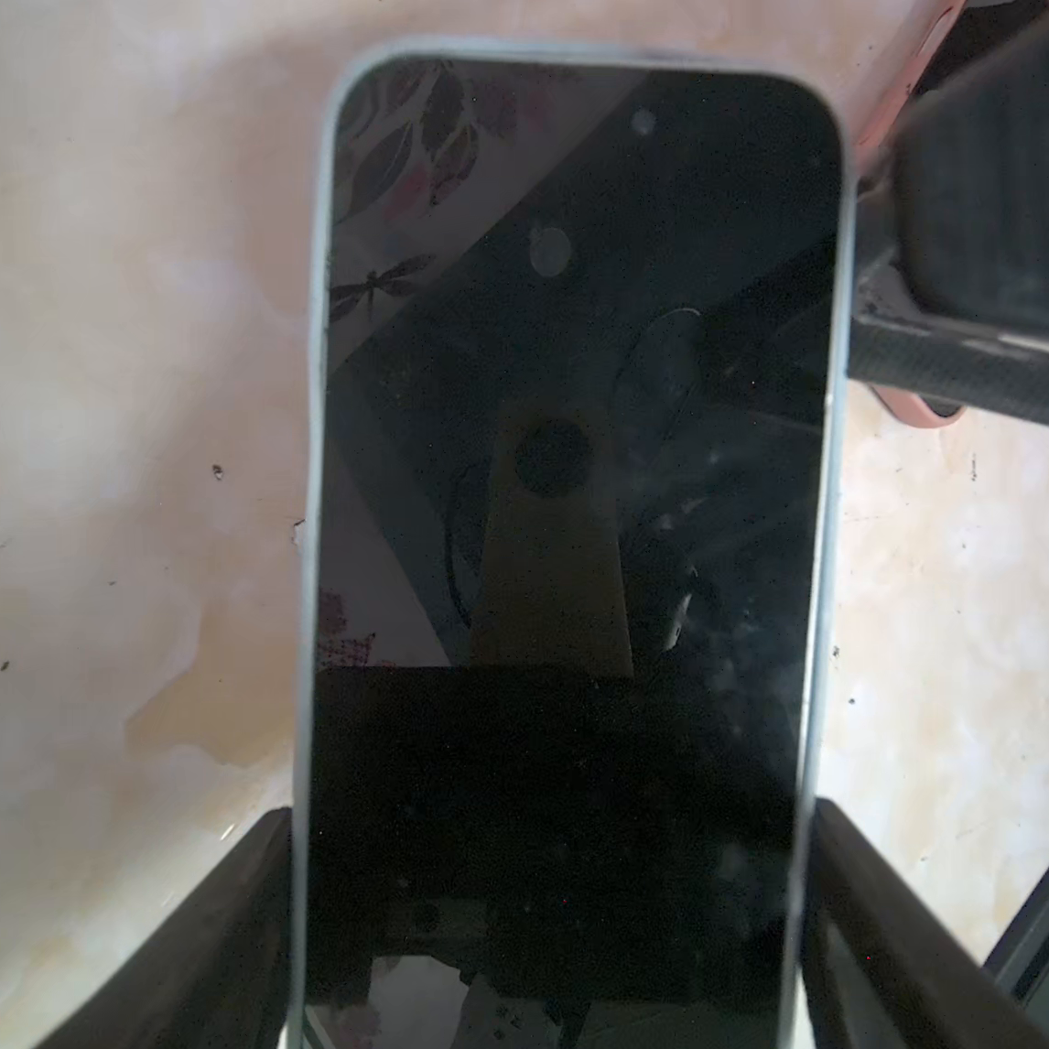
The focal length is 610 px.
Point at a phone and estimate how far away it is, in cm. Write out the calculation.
Position in the image: (586, 239)
Edge pixels: (304, 553), (828, 578)
Size in the image = √((828 − 304)² + (578 − 553)²) = 525 px
Physical size ≈ 7.2 cm
Depth = focal length × physical size / size in the image = 610 × 7.2 / 525 = 8.4 cm
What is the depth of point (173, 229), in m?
0.123
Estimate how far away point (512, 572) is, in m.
0.084
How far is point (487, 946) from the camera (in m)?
0.085
